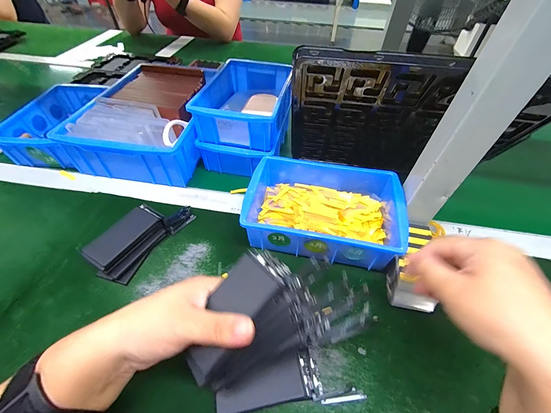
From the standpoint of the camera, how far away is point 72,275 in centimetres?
31.9

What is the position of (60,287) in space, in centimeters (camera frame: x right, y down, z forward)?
(-26.3, 9.9, 30.9)

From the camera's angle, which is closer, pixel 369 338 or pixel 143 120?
pixel 369 338

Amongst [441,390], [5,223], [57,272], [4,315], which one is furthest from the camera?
[5,223]

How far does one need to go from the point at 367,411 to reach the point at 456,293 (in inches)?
5.95

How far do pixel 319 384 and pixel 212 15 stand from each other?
1.021m

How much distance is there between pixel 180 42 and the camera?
88.5cm

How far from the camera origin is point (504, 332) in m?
0.152

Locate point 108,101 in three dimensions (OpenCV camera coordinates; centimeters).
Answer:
(-29.2, -18.4, 44.3)

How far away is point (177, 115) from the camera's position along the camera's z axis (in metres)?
0.460

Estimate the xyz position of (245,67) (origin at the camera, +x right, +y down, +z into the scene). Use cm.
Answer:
(-5.9, -27.1, 49.3)

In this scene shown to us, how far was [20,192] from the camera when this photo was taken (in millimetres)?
414

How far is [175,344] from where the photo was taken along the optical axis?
0.579ft

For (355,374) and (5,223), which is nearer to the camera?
(355,374)

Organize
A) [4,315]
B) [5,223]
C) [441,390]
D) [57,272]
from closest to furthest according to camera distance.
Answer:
[441,390] < [4,315] < [57,272] < [5,223]

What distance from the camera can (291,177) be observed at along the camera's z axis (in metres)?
0.406

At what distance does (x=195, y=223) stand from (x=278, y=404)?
0.248 m

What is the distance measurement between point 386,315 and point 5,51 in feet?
4.302

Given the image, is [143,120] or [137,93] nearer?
[143,120]

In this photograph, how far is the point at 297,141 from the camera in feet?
1.374

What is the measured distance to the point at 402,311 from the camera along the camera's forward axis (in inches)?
11.67

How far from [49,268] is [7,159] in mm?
354

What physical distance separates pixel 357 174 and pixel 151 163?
315 millimetres
